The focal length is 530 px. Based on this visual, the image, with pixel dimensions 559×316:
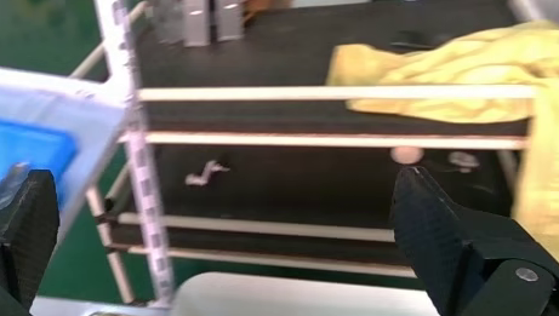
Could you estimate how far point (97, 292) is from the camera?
69.21 inches

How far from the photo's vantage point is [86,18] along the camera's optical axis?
4250 millimetres

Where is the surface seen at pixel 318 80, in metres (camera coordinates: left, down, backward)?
(-0.082, -0.174, -1.209)

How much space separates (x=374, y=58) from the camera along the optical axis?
1.21 meters

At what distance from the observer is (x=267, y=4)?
163.7 cm

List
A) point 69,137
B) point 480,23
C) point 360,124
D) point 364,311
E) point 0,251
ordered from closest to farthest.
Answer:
1. point 0,251
2. point 69,137
3. point 364,311
4. point 360,124
5. point 480,23

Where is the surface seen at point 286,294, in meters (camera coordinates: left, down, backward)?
(-0.008, 0.195, -0.761)

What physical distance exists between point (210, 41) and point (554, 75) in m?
0.84

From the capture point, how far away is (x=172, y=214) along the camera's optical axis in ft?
4.54

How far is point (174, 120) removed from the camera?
1.14 m

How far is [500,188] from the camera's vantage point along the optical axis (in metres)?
1.46

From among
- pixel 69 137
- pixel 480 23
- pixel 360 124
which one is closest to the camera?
pixel 69 137

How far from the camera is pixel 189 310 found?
734mm

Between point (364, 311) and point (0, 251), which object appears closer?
point (0, 251)

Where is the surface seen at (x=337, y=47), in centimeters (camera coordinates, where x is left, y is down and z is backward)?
(-12.9, -25.6, -125.9)

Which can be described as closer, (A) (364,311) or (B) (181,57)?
(A) (364,311)

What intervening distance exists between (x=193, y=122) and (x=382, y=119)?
1.284 feet

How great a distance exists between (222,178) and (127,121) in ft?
3.04

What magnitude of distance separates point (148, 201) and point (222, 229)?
620 millimetres

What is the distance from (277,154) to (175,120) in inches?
20.75

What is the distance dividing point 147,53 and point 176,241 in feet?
1.74

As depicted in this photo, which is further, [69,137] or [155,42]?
[155,42]

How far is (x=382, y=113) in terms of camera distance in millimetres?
1117
